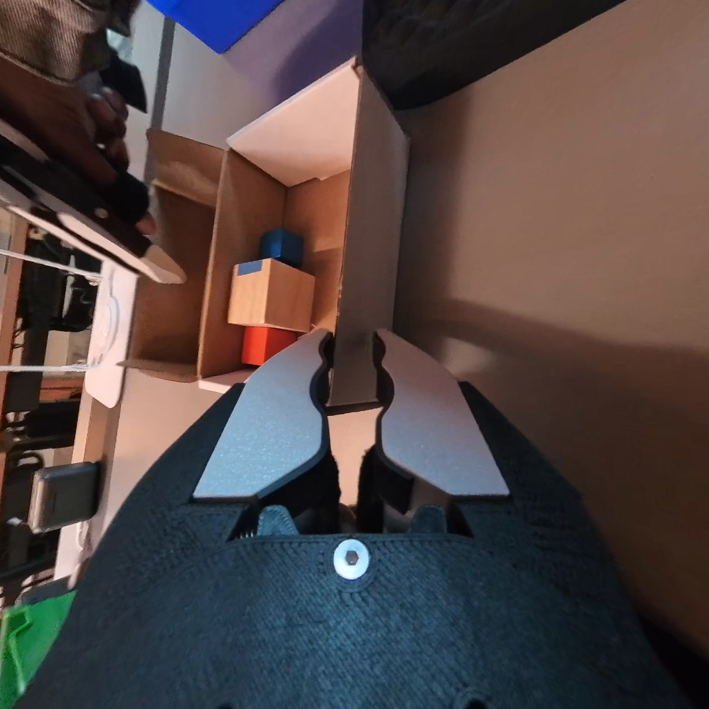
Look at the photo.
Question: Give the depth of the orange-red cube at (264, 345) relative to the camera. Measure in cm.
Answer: ~19.0 cm

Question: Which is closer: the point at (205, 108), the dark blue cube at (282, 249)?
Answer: the dark blue cube at (282, 249)

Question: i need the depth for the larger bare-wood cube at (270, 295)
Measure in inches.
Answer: ~6.9 in

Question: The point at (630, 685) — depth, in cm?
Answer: ~3.8 cm

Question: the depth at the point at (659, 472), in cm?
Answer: ~10.2 cm

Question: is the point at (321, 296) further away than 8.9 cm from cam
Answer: yes

